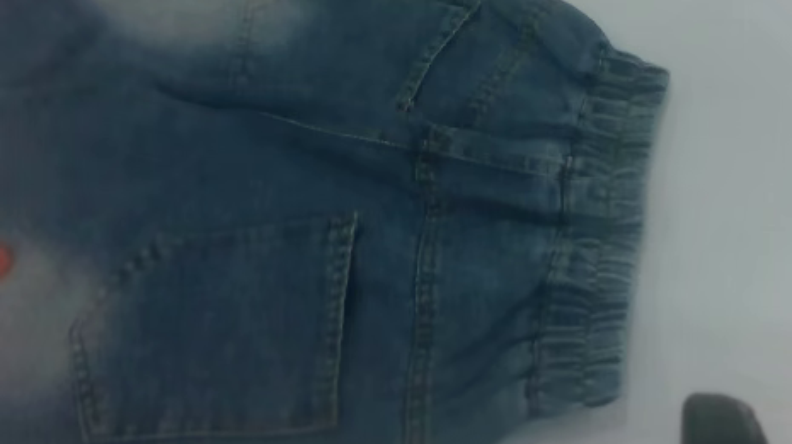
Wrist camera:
teleop here, will the waistband @ (596, 232) fit between the pads at 1.6 cm open? Return a boolean.
False
